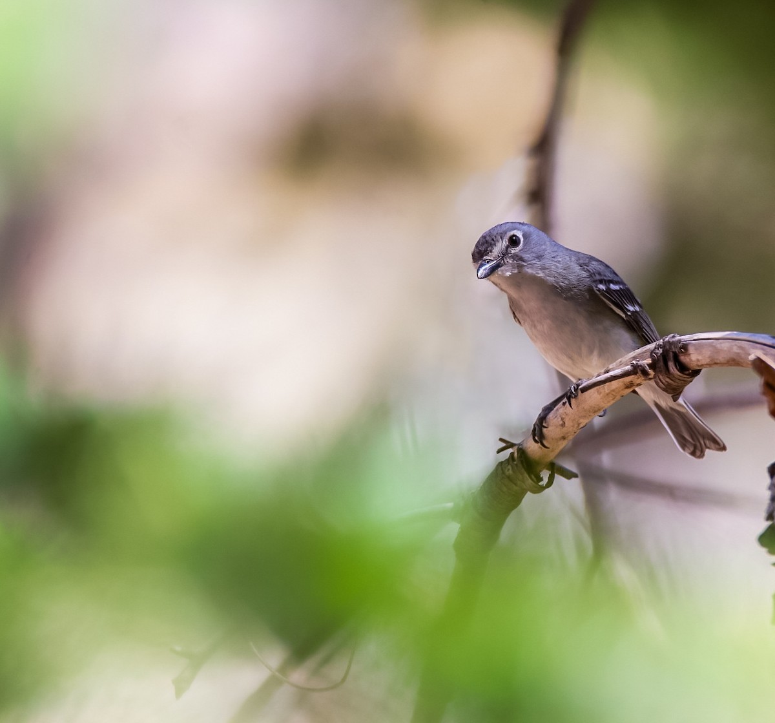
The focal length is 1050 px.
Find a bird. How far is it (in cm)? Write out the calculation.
Pixel: (580, 316)
Edge pixels: (487, 230), (724, 449)
Apparent span = √((724 - 487)² + (449 - 230)²) = 323 px
Physical span ≈ 11.3 cm
Depth = focal length · physical span / apparent span = 1050 · 11.3 / 323 = 36.7 cm
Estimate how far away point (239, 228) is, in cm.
45.6
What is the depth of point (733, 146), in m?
0.452
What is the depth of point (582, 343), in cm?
36.4
